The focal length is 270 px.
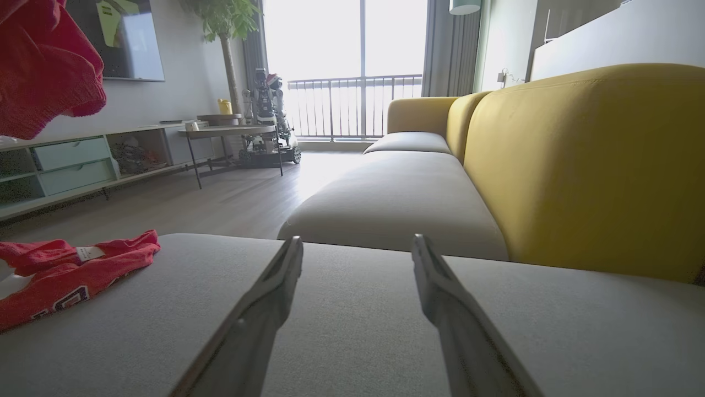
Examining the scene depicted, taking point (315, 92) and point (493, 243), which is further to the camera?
point (315, 92)

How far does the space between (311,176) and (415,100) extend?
112.9 cm

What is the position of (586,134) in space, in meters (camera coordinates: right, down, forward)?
(0.378, -0.101, 0.429)

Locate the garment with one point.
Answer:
[44, 66]

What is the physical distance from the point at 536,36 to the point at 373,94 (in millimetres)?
2160

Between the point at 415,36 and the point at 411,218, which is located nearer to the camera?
the point at 411,218

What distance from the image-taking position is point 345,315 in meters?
0.309

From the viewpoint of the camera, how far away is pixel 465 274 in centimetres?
38.9

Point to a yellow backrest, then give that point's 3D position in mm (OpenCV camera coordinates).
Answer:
[578,165], at (376, -52, 444)

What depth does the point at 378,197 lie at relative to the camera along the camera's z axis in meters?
0.769

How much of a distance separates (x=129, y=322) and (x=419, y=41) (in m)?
3.448

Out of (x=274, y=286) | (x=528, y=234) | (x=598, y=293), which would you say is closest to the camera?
(x=274, y=286)

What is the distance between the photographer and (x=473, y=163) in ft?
3.681

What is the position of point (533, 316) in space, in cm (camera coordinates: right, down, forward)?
(20.6, 13.6, 30.5)

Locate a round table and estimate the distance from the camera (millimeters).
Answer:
(232, 132), 2200 millimeters

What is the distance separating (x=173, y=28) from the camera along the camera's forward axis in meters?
2.493

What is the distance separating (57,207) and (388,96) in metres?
3.192

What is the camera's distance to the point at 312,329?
289 mm

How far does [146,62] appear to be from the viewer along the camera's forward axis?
2249mm

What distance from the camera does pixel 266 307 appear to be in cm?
7.5
